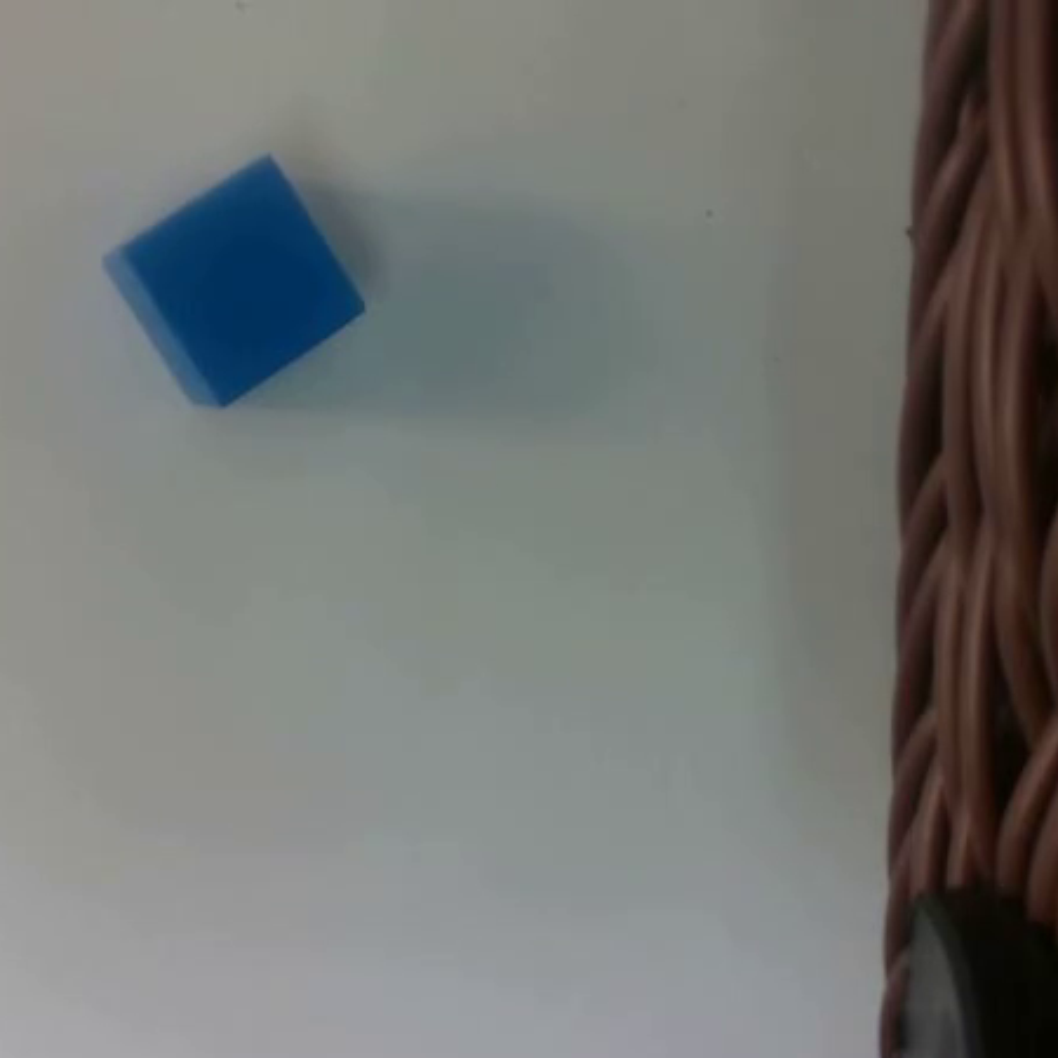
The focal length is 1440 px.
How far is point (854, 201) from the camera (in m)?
0.310
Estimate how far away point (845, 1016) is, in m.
0.328
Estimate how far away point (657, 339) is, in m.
0.297
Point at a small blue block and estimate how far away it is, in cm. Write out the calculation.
Pixel: (233, 280)
Opposite edges: (184, 204), (286, 365)
Apparent span = sqrt((286 - 184)^2 + (365 - 204)^2) = 191 px
Physical span ≈ 3.1 cm
Depth = focal length * physical span / apparent span = 1440 * 3.1 / 191 = 23.4 cm
